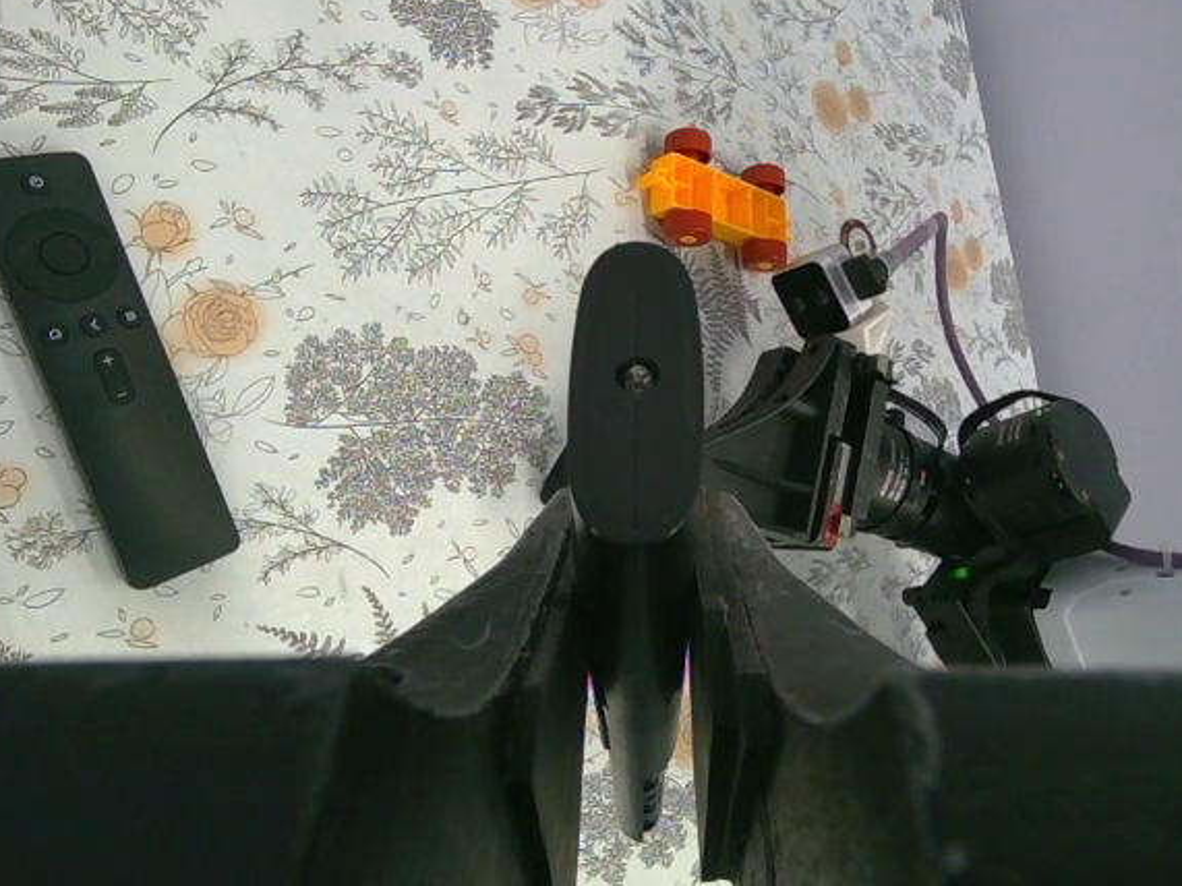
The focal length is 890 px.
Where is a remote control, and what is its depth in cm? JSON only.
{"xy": [36, 201], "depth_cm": 29.4}
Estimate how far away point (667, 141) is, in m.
0.501
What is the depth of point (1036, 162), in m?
0.812
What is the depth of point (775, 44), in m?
0.608
